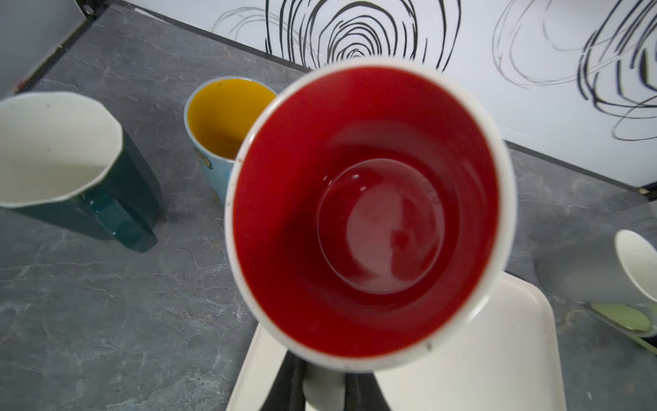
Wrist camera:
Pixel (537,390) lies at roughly 29.0 cm from the camera.
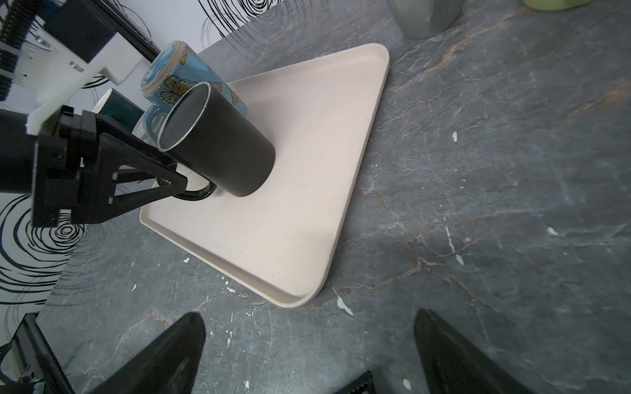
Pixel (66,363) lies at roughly 33.9 cm from the camera.
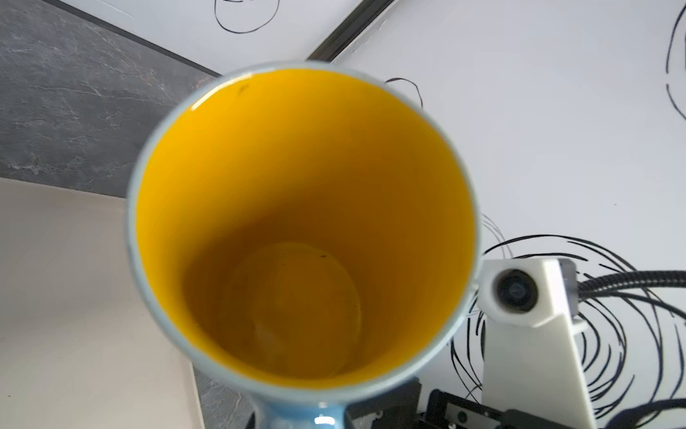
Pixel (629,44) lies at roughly 54.8 cm from the camera.
